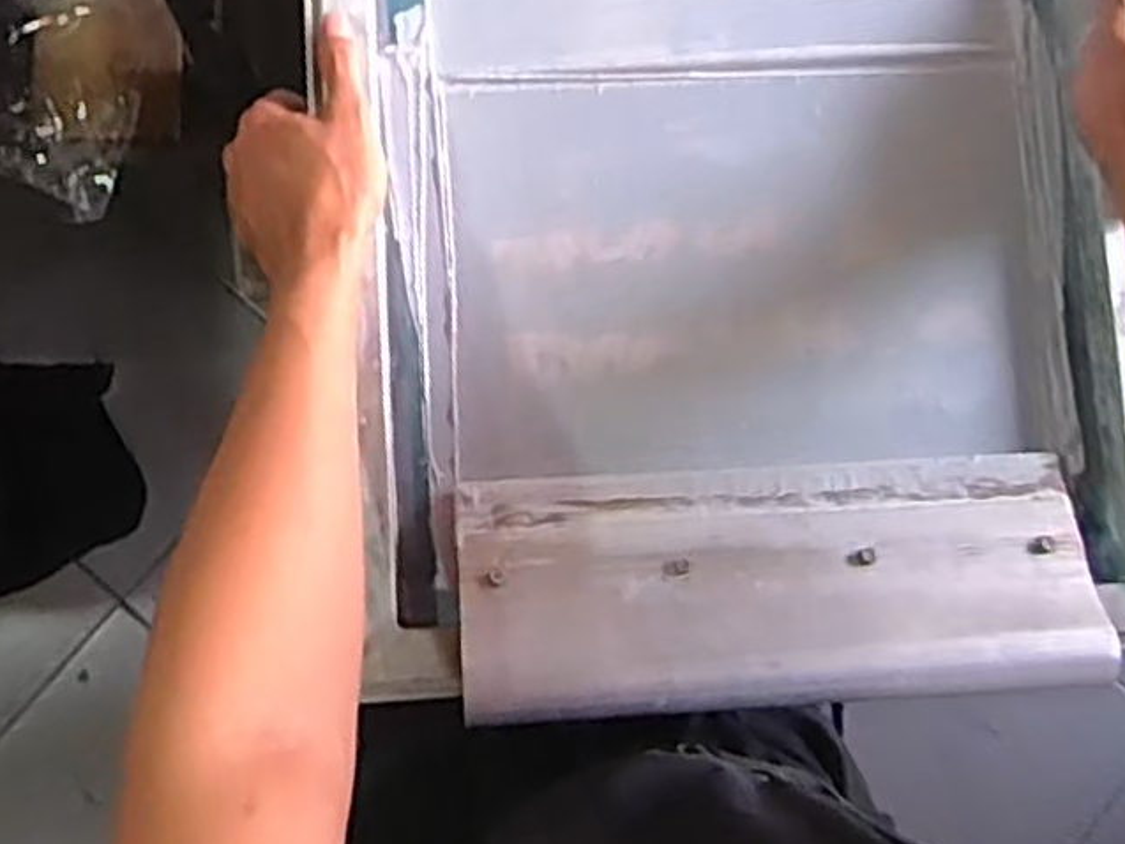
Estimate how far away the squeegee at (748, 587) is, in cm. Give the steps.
Edges: (460, 608), (1090, 566)
Real size ≈ 33.0 cm
Size in pixels = sqrt((1090 - 460)^2 + (608 - 566)^2) = 631 px
Focal length ≈ 1110 px
Distance from the camera = focal length * real size / size in pixels = 1110 * 33.0 / 631 = 58.1 cm
